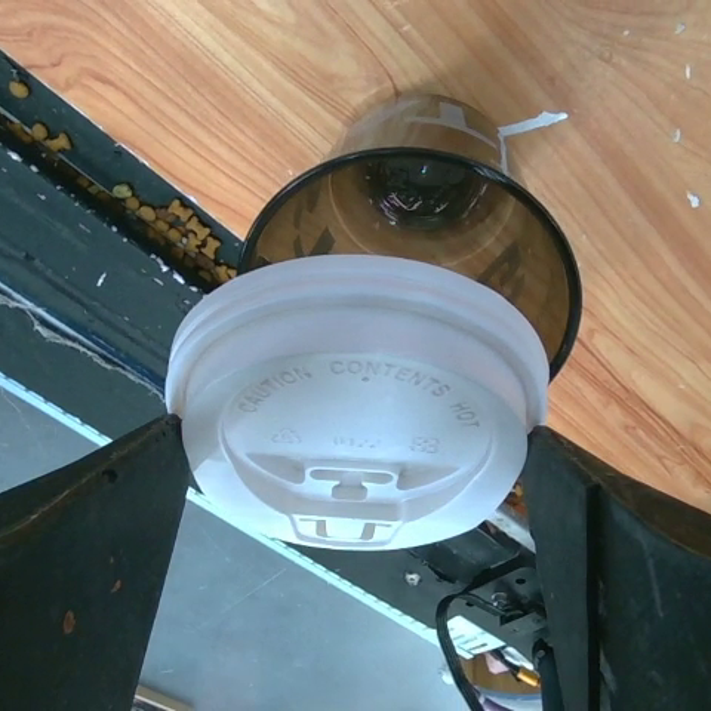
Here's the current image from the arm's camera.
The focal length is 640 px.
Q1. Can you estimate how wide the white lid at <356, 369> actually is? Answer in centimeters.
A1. ~8.1cm

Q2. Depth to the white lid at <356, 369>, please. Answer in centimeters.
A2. ~11.8cm

